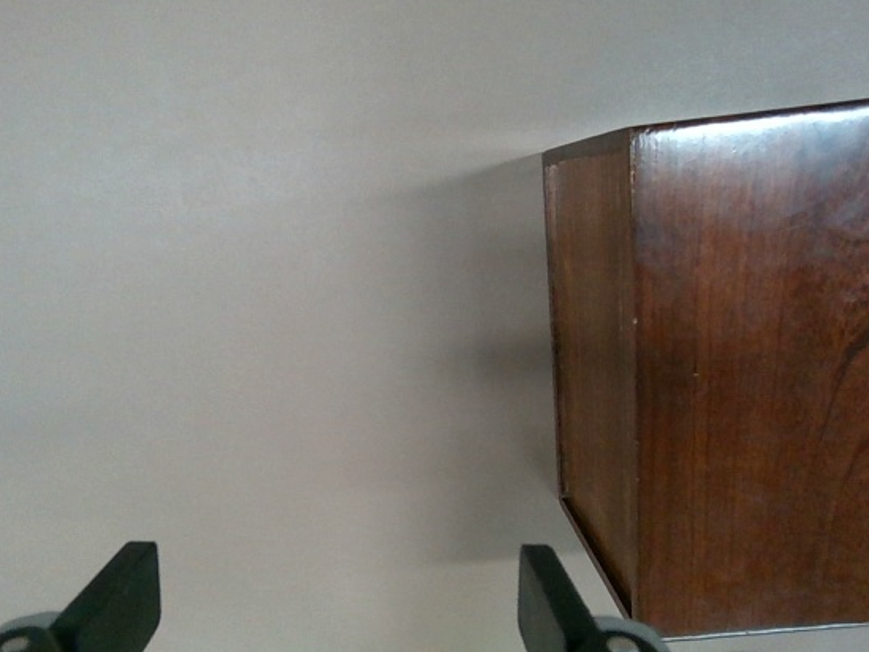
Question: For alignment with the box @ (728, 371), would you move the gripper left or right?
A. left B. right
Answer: B. right

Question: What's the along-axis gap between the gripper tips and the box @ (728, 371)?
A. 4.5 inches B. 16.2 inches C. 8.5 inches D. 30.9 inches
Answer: C. 8.5 inches

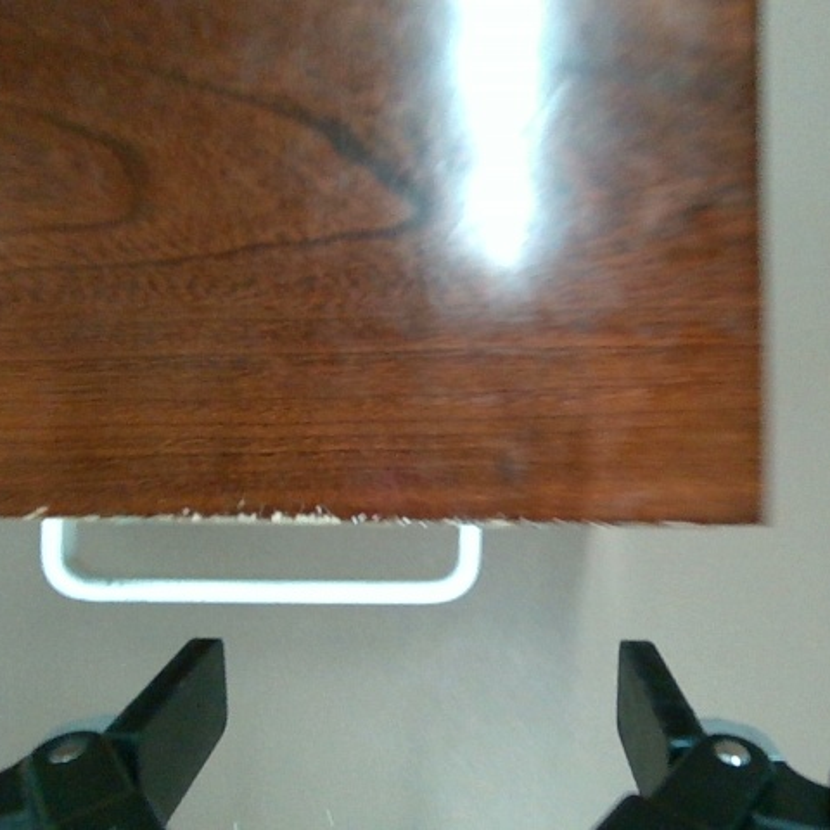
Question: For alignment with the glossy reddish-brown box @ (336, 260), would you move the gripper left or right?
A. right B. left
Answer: B. left

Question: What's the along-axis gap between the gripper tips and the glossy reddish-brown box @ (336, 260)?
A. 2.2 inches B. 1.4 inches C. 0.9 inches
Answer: A. 2.2 inches

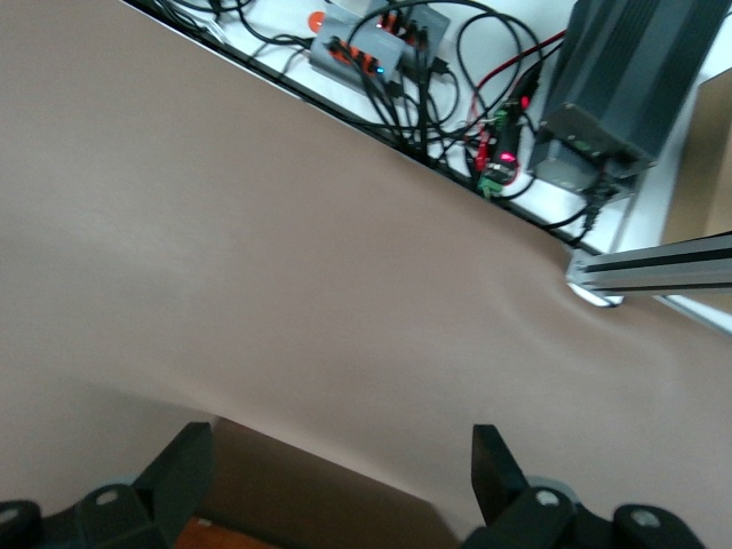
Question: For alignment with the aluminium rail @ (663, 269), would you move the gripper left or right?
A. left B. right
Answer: B. right

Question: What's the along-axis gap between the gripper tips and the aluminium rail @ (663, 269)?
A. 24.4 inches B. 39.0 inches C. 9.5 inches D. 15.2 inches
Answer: C. 9.5 inches

